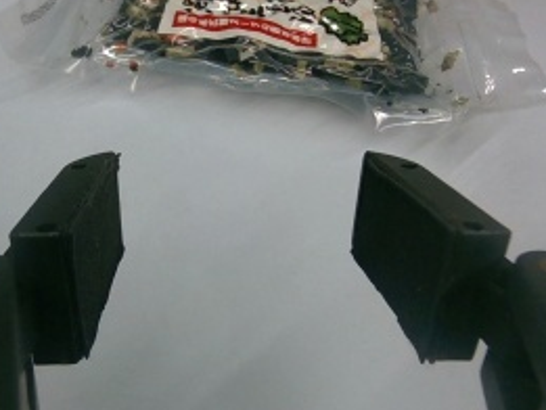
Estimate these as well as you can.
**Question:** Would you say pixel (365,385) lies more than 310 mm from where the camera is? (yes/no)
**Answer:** No.

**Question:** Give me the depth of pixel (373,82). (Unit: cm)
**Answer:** Around 23.1 cm.

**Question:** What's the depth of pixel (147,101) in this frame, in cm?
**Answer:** Somewhere near 22.3 cm.

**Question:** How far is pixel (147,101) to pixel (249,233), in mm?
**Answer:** Looks like 90 mm.

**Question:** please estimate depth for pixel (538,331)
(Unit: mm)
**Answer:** It's roughly 67 mm from the lens.

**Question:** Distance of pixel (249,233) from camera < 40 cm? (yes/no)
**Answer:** Yes.

